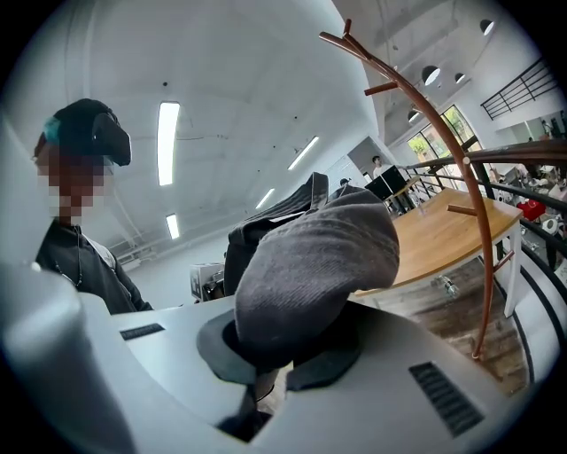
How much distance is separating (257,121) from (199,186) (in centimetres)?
188.2

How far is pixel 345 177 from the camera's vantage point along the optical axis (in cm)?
306.7

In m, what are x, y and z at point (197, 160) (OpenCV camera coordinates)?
(-1.630, -1.214, 2.093)

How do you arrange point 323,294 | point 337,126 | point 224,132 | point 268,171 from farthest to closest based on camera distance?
point 268,171
point 337,126
point 224,132
point 323,294

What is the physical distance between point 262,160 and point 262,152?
28.3 centimetres

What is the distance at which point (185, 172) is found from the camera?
7.097 ft

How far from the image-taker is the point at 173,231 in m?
2.091

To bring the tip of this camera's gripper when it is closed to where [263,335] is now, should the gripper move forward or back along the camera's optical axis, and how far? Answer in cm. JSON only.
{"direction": "back", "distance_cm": 3.4}

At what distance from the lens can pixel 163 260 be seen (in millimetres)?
2701

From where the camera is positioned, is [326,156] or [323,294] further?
[326,156]

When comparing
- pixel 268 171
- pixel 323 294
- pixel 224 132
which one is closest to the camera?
pixel 323 294

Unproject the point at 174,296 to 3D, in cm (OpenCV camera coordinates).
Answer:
(-269.4, 176.2, 250.9)

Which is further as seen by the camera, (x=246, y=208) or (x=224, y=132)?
(x=246, y=208)

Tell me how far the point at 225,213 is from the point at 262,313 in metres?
4.407

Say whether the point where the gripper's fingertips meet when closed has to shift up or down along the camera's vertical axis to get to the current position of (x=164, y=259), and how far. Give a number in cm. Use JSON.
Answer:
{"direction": "down", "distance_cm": 83.9}

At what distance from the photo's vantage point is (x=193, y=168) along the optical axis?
221.3cm

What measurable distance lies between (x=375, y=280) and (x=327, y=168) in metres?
3.648

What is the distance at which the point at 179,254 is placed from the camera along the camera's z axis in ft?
9.813

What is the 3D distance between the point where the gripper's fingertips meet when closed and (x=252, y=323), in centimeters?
3.7

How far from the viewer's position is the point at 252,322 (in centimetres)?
7.3

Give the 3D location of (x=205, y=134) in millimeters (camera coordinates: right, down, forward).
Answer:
(-1294, -1497, 1769)

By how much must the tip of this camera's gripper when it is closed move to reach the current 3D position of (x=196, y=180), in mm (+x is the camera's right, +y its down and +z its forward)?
(-1889, -1012, 2387)

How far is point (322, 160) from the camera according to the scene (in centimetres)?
321.5

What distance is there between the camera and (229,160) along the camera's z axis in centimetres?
257.0

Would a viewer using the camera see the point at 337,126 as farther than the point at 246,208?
No

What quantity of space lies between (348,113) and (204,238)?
496.1 cm

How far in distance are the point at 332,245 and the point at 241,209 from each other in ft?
14.895
